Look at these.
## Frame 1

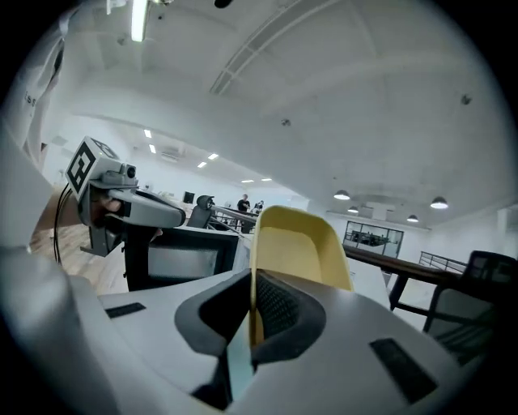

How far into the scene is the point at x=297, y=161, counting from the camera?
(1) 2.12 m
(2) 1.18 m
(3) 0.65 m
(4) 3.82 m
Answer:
(4)
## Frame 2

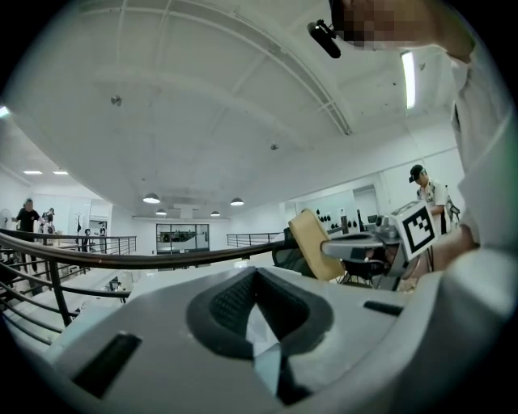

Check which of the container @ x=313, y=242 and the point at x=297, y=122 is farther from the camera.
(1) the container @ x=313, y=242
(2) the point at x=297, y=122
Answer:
(2)
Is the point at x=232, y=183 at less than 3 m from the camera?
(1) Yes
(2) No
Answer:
(2)
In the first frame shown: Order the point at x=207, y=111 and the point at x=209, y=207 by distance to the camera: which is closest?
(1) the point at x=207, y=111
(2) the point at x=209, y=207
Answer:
(2)
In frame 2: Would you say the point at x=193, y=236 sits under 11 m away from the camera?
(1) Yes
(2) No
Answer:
(1)
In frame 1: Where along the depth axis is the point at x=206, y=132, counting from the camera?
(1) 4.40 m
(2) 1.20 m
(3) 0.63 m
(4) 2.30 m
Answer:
(4)
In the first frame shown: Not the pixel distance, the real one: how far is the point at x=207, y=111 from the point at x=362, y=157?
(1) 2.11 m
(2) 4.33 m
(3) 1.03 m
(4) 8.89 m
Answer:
(2)
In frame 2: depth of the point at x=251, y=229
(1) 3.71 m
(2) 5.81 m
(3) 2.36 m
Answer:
(2)
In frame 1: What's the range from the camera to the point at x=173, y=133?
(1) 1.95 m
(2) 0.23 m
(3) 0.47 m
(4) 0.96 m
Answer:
(1)
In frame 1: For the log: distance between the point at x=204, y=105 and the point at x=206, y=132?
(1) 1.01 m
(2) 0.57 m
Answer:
(2)
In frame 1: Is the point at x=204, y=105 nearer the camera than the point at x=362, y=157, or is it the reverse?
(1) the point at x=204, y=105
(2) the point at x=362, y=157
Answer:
(1)
